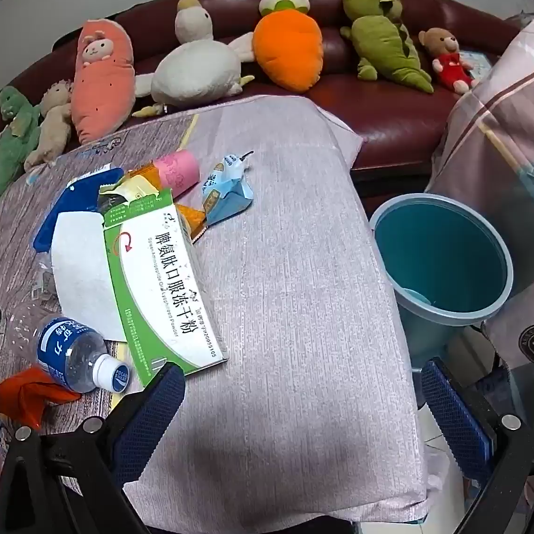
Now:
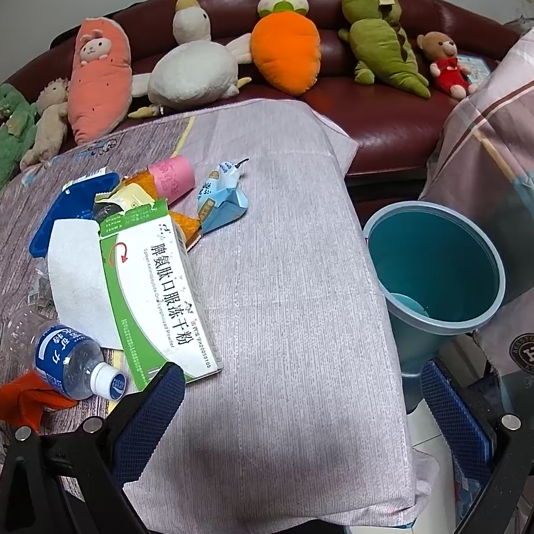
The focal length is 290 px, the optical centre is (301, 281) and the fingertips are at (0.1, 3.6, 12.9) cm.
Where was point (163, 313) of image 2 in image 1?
[167, 302]
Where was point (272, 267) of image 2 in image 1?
[279, 258]
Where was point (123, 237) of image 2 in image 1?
[127, 227]
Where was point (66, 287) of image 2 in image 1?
[69, 279]
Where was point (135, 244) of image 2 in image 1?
[139, 233]
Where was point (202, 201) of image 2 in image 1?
[207, 192]
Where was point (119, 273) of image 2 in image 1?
[123, 263]
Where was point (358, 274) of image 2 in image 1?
[366, 264]
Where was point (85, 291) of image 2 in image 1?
[88, 283]
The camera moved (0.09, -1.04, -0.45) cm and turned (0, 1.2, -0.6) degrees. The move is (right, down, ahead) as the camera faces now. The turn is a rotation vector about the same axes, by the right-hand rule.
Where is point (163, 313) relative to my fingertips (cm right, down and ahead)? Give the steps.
Same point in image 1: (167, 302)
Lens distortion: too large to triangulate
Depth ≈ 21.0 cm
Right of the camera ≈ -11.0 cm
Down from the camera ≈ 2.5 cm
From the fingertips = (right, down, depth) - fingertips = (-11.0, 2.5, 21.0) - (0.1, 3.6, 12.9) = (-11.1, -1.1, 8.1) cm
Would the fingertips close on that exact spot? no
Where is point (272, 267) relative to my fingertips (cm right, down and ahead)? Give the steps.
Same point in image 1: (279, 258)
Lens distortion: small
With the camera's turn undone = (279, 258) rotated by (0, -1.2, 0.6) degrees = (273, 258)
Shift in y = 258 - 267 = -9 px, too small to triangulate
Depth ≈ 29.8 cm
Right of the camera = (x - centre x) × depth / focal length = (272 - 301) × 29.8 / 290 = -3.0 cm
Down from the camera = (y - centre y) × depth / focal length = (267 - 281) × 29.8 / 290 = -1.4 cm
From the fingertips = (right, down, depth) - fingertips = (-3.0, -1.4, 29.8) - (0.1, 3.6, 12.9) = (-3.1, -5.0, 16.9) cm
Would the fingertips close on that exact spot? no
